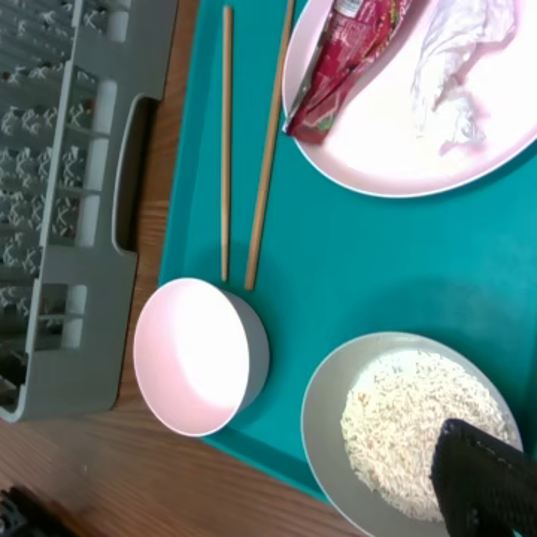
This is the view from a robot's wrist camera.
To widen the gripper's gap from the white tissue, is a move to the left or to the right needed?
1: right 2: left
2: left
The bowl at [202, 352] remains still. In the picture, must the white tissue travel down or up to get to it?
1: up 2: down
2: down
Does a 47 cm forward stroke of the gripper carry the fingertips past the white tissue?
1: Yes 2: No
1: Yes
The white tissue doesn't move. Which way, right or left, does the bowl at [202, 352] need to travel in the image to reach it?
1: left 2: right
2: right
Would the fingertips overshoot the bowl at [202, 352] if the gripper advanced 10 cm?
1: Yes 2: No
2: No
